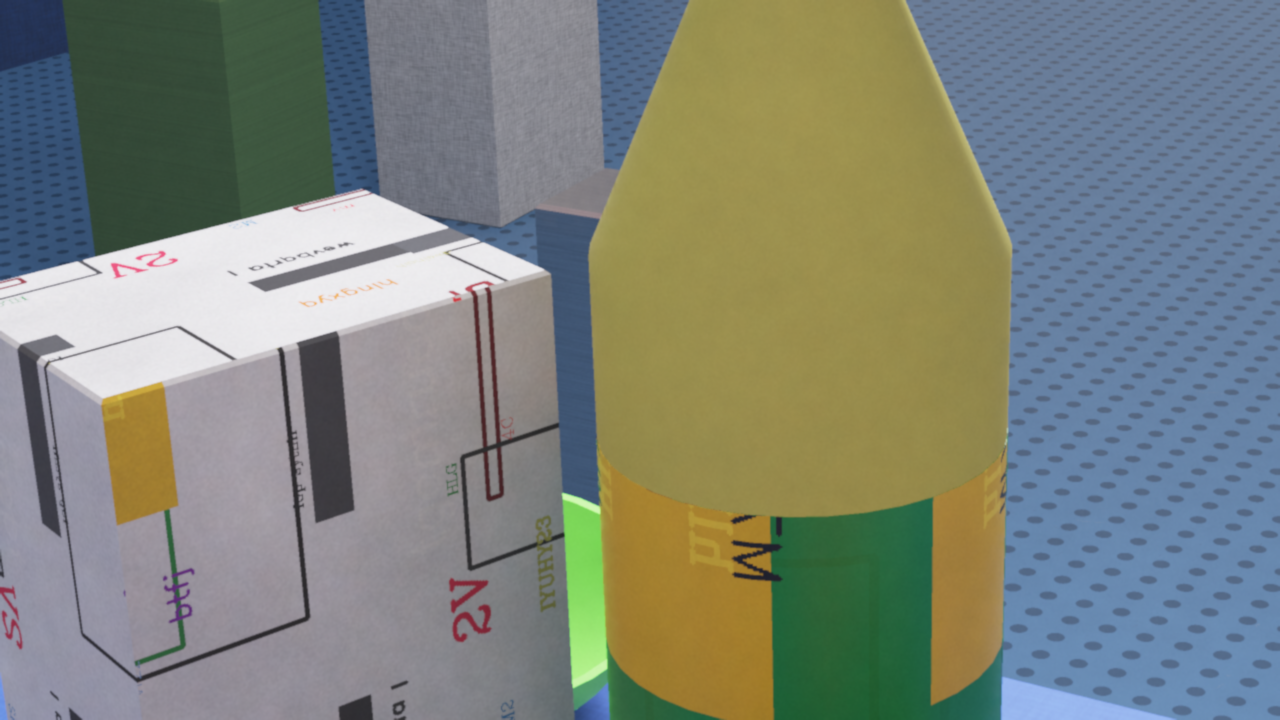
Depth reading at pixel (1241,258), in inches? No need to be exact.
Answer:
126 in
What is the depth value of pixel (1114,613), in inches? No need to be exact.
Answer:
91 in
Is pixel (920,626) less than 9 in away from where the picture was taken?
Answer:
No
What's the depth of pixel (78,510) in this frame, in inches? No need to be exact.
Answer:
17 in
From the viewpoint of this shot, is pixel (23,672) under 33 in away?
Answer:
Yes
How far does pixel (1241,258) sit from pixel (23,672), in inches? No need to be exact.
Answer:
113 in
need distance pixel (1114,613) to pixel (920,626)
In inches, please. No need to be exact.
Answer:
76 in
